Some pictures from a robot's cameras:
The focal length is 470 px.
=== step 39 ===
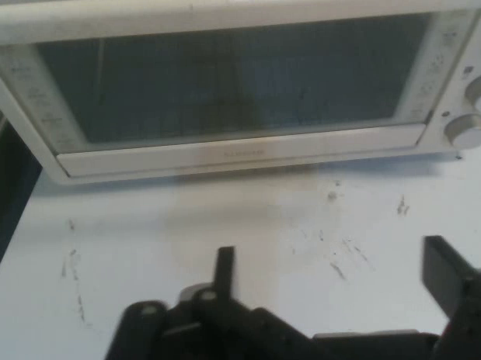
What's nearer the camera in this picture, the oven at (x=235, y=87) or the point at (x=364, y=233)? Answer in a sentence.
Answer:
The nearer to the camera, of the oven at (x=235, y=87) and the point at (x=364, y=233), is the oven at (x=235, y=87).
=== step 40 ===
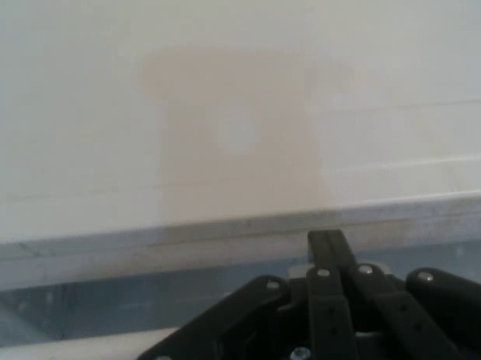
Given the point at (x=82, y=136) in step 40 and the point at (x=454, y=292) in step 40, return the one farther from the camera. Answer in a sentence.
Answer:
Of the point at (x=82, y=136) in step 40 and the point at (x=454, y=292) in step 40, the more remote from the camera is the point at (x=82, y=136) in step 40.
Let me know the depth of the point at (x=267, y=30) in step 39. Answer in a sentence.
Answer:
The depth at the point at (x=267, y=30) in step 39 is 0.35 metres.
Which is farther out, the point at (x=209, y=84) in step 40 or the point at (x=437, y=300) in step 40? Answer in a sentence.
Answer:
Between the point at (x=437, y=300) in step 40 and the point at (x=209, y=84) in step 40, the one that lies farther from the camera is the point at (x=209, y=84) in step 40.
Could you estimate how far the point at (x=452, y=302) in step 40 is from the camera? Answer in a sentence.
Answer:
The point at (x=452, y=302) in step 40 sits 0.13 metres from the camera.
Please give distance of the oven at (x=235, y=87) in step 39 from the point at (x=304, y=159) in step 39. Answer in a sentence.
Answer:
A straight line from the oven at (x=235, y=87) in step 39 to the point at (x=304, y=159) in step 39 would be 0.14 metres long.
